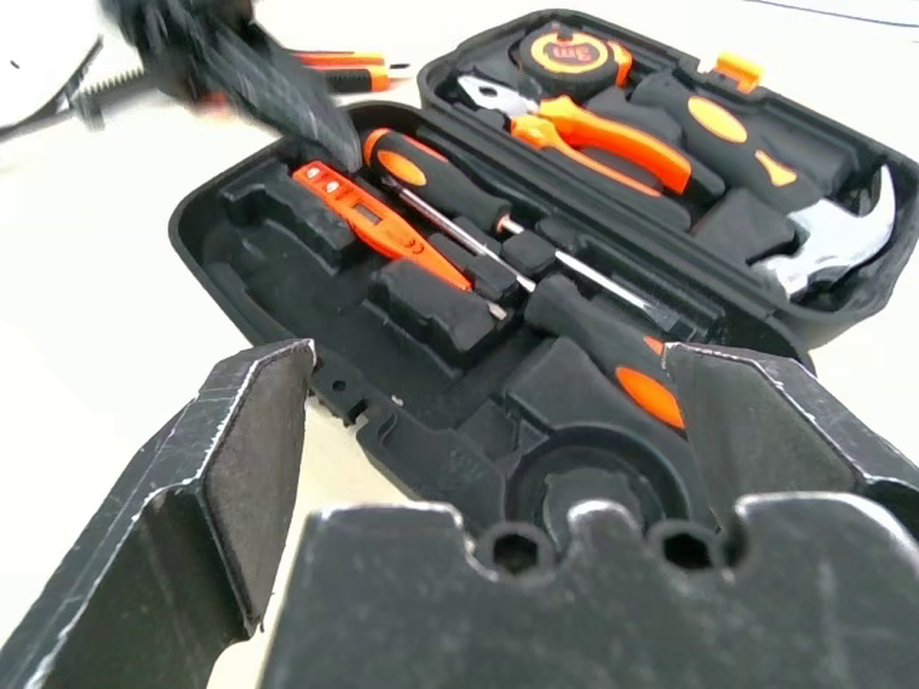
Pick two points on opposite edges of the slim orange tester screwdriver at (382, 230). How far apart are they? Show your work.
Physical size ~ 1.9 cm
Edges: (370, 247), (395, 214)
Apparent size = sqrt((395 - 370)**2 + (247 - 214)**2) = 41 px
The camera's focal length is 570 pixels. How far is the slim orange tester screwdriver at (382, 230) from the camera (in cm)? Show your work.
Depth = focal length * physical size / apparent size = 570 * 1.9 / 41 = 26.4 cm
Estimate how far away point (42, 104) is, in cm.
30.8
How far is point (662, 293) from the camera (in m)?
0.235
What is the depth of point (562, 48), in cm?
33.0
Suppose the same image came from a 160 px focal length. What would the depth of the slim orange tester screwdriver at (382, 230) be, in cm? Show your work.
Depth = focal length * physical size / apparent size = 160 * 1.9 / 41 = 7.4 cm
